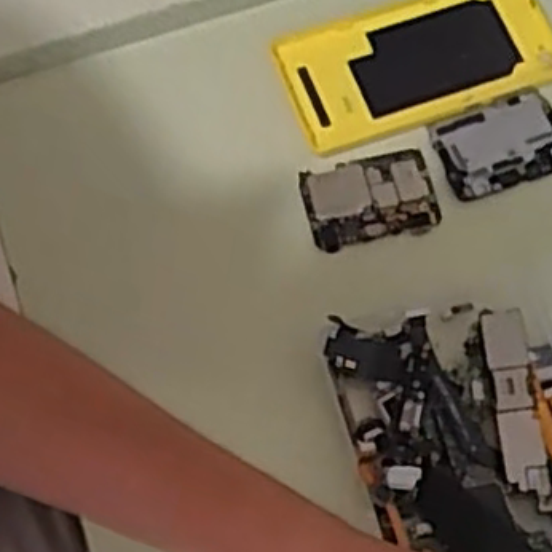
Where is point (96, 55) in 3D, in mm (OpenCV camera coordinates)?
(-91, -111, 540)

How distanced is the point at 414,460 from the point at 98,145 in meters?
0.236

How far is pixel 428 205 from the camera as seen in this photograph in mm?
489

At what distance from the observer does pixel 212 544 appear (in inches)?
13.08

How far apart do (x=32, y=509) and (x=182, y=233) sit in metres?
0.158

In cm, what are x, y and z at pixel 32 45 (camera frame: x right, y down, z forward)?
(-12.2, -11.5, 53.6)

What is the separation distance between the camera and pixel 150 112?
1.743ft

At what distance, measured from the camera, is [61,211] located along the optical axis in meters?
0.531

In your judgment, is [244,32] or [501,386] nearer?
[501,386]

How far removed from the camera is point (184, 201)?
0.513m

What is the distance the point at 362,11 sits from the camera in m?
0.550

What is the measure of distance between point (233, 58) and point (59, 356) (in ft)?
0.752

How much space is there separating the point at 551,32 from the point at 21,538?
0.374m

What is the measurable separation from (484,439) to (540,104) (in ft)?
0.602

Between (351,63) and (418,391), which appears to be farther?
(351,63)

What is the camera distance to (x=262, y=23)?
55.0 centimetres

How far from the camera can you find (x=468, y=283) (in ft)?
1.509

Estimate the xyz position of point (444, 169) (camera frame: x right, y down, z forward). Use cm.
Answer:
(8.3, -5.2, 50.1)

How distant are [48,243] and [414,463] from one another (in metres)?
0.227

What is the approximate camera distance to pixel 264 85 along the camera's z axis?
536mm
